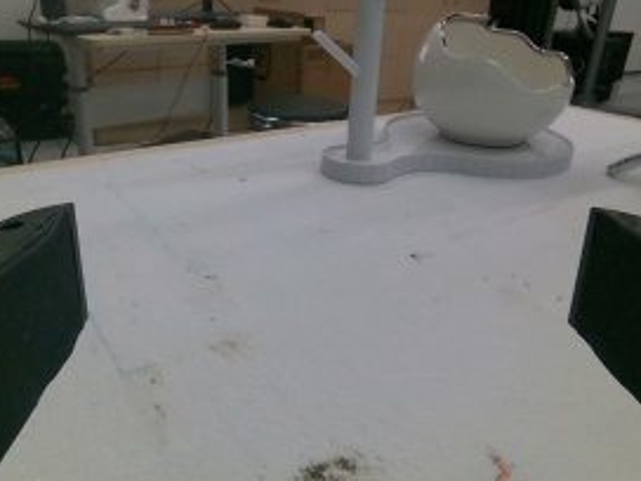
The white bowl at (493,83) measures thirteen centimetres across.
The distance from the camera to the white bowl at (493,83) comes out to forty centimetres.
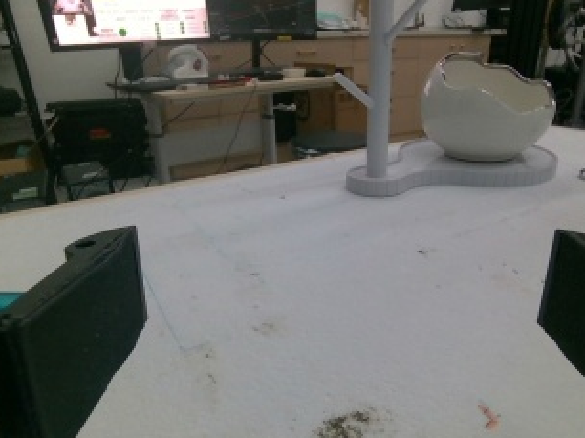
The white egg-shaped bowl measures thirteen centimetres across.
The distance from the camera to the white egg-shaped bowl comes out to thirty-nine centimetres.
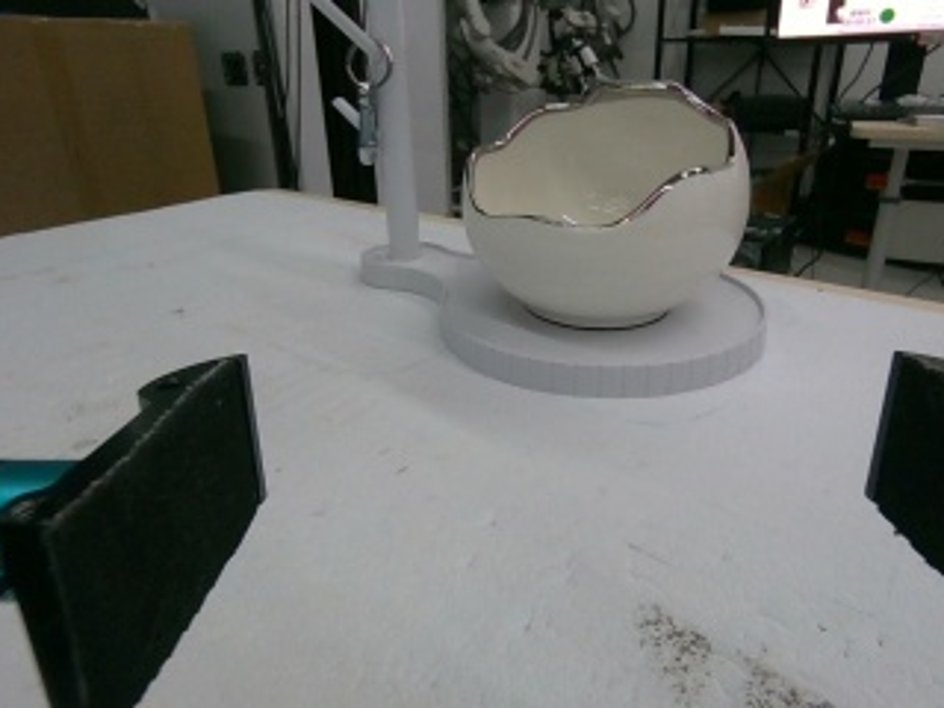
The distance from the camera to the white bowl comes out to thirty-five centimetres.
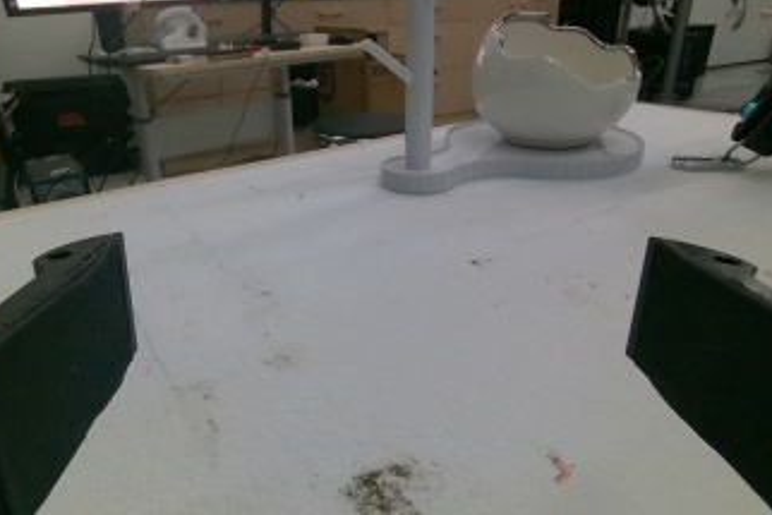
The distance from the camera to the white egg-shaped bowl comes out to thirty-nine centimetres.
